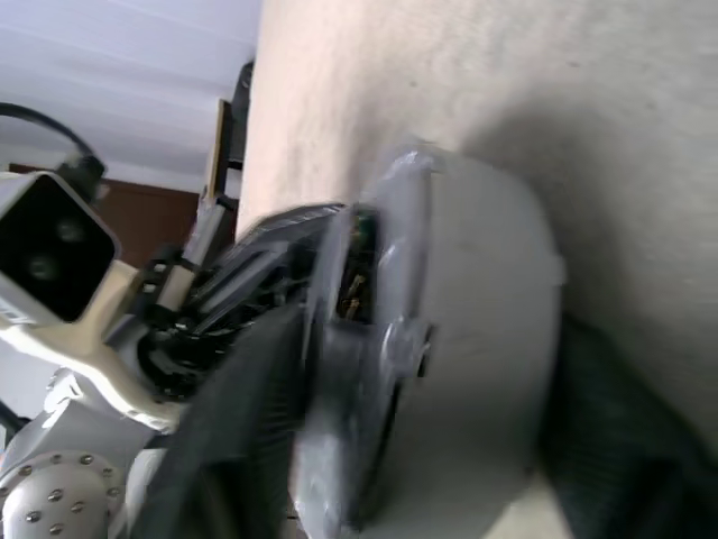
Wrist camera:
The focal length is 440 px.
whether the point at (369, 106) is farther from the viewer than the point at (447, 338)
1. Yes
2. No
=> 1
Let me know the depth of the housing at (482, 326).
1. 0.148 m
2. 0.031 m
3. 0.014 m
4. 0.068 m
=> 4
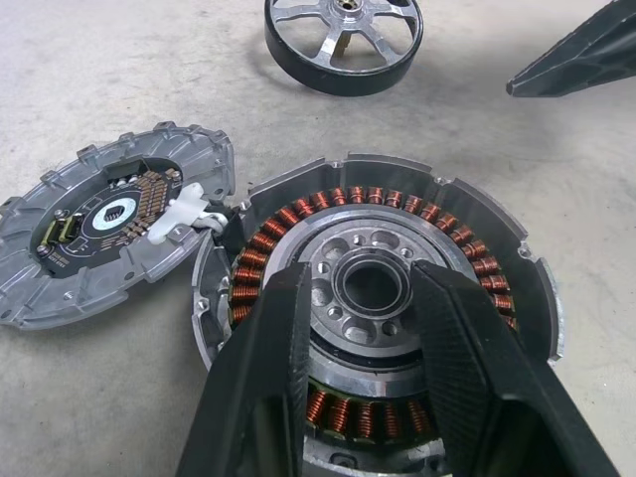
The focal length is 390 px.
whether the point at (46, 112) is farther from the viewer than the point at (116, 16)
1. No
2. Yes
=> 1
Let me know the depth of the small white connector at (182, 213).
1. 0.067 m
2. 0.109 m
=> 2
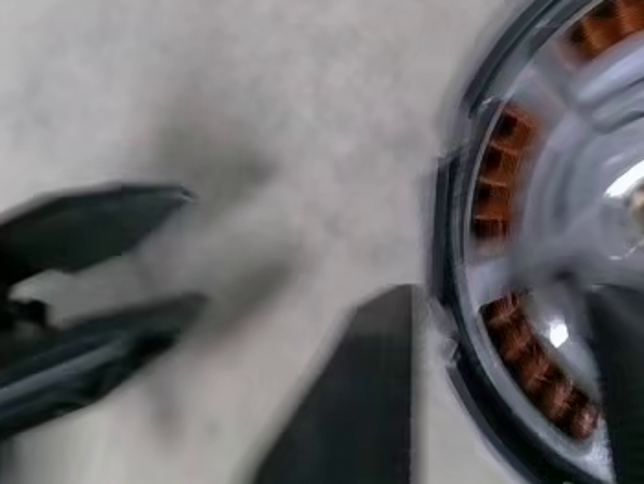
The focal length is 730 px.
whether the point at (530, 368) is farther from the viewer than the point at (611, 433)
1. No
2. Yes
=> 2
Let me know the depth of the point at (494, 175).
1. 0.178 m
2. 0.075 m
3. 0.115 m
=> 3
